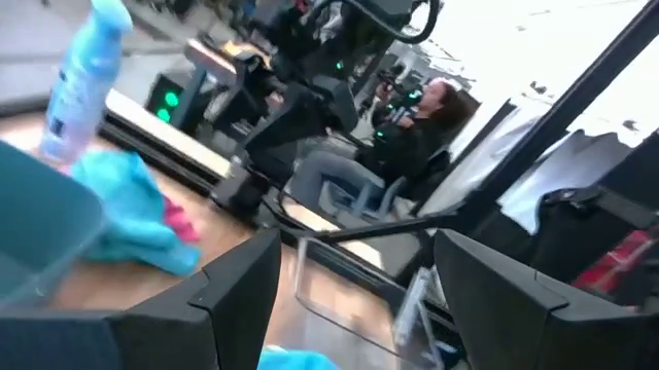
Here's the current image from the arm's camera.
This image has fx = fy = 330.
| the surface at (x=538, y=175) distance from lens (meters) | 2.772 |
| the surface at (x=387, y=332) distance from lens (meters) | 0.624 |
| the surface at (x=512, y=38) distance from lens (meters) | 4.255 |
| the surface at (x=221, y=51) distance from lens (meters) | 1.708 |
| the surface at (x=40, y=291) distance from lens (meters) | 0.255 |
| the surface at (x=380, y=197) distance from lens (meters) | 1.974 |
